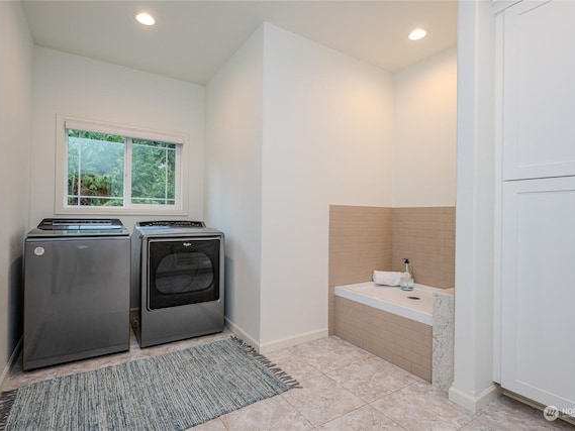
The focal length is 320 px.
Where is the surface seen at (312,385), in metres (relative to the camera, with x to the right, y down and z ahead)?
(0.16, 1.09, 2.05)

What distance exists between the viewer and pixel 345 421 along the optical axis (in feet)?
5.51

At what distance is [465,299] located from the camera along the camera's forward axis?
1787 millimetres

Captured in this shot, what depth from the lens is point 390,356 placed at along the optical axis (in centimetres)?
237

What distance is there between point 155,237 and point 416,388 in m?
2.23

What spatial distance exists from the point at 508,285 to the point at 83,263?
2.80m

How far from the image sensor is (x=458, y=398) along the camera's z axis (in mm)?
1808

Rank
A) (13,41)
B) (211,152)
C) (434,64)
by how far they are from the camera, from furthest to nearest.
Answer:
1. (211,152)
2. (434,64)
3. (13,41)

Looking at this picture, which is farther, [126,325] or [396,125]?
[396,125]

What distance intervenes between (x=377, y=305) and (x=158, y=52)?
3.02 meters

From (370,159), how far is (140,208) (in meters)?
2.50

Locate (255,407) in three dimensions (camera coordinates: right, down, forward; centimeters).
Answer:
(-18, 109, 181)

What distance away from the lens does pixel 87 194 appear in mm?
3320

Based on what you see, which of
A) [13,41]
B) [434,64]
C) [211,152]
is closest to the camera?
[13,41]

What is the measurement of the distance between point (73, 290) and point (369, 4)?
296 centimetres

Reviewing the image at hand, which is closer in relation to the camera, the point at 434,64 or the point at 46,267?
the point at 46,267

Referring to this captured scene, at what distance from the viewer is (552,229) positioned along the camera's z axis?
161 cm

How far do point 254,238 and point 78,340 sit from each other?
1465mm

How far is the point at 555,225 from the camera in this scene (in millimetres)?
1598

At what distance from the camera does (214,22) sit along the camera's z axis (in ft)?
8.39

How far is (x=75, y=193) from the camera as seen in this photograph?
3.27 m

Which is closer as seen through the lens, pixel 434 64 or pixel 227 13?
pixel 227 13

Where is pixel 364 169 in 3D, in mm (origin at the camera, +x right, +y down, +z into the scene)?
(755, -455, 3121)
